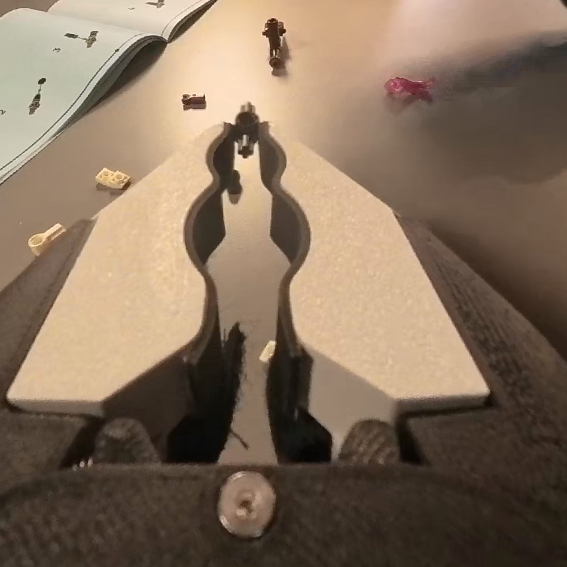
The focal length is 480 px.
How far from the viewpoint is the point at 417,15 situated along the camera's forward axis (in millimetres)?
310

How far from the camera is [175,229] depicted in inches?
3.59

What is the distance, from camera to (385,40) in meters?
0.294

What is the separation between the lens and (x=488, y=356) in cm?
7.6

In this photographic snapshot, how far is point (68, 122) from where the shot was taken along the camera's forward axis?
26.9 centimetres

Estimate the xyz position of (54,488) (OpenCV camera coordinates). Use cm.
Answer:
(-2.5, 2.1, 5.6)

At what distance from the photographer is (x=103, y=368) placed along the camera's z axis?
7.0 cm

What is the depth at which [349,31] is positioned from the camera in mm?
304

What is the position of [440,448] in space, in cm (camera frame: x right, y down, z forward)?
(1.9, 1.9, 6.6)

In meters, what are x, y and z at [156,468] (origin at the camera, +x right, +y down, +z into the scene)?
(-0.014, 0.019, 0.058)

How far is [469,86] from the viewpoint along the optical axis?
26.2cm

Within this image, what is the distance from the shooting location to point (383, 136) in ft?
0.800
